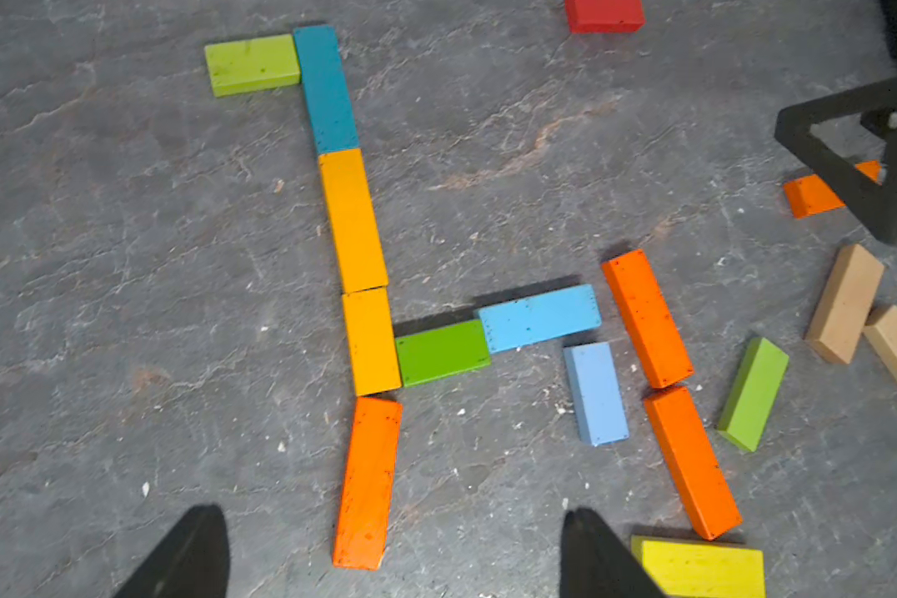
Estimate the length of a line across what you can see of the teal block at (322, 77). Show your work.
Real size ≈ 8.8 cm
Edge pixels: (312, 27), (338, 151)
Size in pixels = sqrt((338 - 312)^2 + (151 - 27)^2) = 127 px
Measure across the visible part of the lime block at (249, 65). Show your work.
Real size ≈ 6.1 cm
Edge pixels: (208, 72), (298, 58)
Size in pixels = sqrt((298 - 208)^2 + (72 - 58)^2) = 91 px
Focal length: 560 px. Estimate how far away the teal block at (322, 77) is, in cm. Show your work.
Depth = focal length * real size / size in pixels = 560 * 8.8 / 127 = 38.8 cm
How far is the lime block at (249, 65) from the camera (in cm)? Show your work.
Depth = focal length * real size / size in pixels = 560 * 6.1 / 91 = 37.5 cm
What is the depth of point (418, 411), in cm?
36.4
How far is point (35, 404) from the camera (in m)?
0.32
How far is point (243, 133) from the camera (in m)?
0.38
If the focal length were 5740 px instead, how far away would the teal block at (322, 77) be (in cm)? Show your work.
Depth = focal length * real size / size in pixels = 5740 * 8.8 / 127 = 397.7 cm
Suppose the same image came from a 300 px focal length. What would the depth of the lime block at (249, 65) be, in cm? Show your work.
Depth = focal length * real size / size in pixels = 300 * 6.1 / 91 = 20.1 cm
